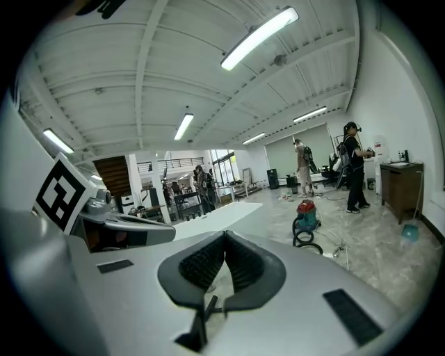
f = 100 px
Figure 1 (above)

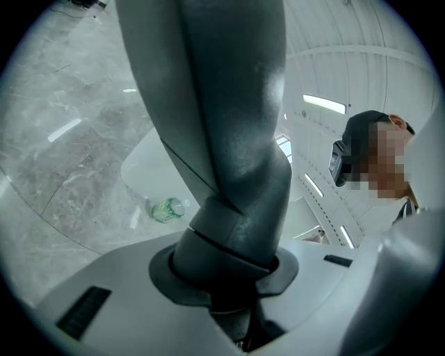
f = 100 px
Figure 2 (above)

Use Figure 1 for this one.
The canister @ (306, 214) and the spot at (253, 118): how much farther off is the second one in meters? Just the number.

2.16

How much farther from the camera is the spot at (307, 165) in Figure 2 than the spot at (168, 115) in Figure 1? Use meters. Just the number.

1.54

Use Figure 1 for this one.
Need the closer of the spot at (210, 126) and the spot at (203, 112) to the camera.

spot at (203, 112)

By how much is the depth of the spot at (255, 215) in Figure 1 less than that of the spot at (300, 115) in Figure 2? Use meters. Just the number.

1.42

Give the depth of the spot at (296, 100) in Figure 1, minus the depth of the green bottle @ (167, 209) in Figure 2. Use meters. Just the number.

2.12

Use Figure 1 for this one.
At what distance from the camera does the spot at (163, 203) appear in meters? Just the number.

3.55

